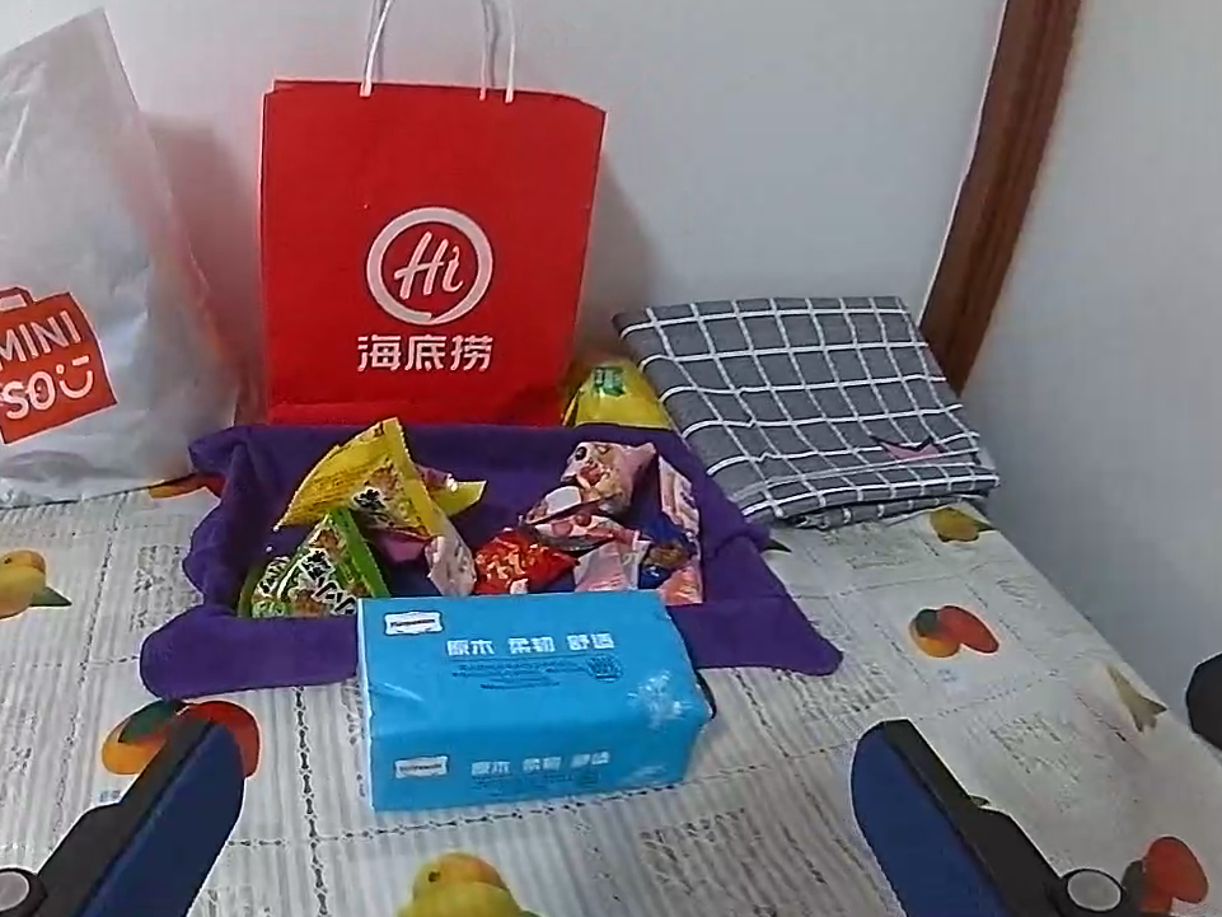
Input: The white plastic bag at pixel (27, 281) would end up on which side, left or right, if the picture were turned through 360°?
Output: left
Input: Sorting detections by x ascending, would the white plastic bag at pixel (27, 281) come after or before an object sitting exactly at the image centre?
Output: before
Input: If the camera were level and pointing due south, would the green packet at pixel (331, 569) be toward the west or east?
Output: east
